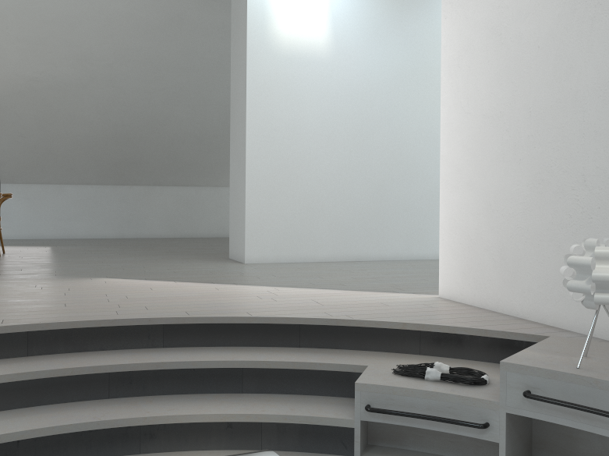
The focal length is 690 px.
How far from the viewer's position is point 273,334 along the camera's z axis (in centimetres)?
400

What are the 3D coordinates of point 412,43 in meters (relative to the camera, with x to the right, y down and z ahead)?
(1.25, -2.13, 7.91)

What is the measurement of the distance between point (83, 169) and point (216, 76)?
288 cm

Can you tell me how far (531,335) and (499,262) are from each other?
2.49 feet

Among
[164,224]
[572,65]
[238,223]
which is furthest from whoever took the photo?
[164,224]

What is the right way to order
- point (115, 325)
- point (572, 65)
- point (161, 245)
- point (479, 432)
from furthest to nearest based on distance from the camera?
point (161, 245), point (115, 325), point (572, 65), point (479, 432)

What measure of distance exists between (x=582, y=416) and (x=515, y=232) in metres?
1.55

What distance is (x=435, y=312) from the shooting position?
4208 millimetres

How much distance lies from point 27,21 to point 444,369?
24.6 ft

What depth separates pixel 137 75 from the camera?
9783mm

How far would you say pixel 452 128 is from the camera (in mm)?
4720

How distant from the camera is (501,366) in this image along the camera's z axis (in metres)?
2.95

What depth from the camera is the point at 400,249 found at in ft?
26.1

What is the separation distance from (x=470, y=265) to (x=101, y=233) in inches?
334

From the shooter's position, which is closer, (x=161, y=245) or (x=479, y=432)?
(x=479, y=432)

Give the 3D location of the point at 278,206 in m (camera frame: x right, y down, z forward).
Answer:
(-0.28, -0.24, 7.43)

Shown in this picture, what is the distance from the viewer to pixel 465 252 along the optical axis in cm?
460

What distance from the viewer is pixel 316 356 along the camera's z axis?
3.77 metres

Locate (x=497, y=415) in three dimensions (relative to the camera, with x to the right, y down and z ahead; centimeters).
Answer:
(82, 79, 297)

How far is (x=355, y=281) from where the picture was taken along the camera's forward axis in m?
5.79

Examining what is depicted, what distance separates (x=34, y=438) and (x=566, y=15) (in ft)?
11.0

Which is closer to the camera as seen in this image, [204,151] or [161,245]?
[161,245]

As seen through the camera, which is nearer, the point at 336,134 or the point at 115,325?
the point at 115,325
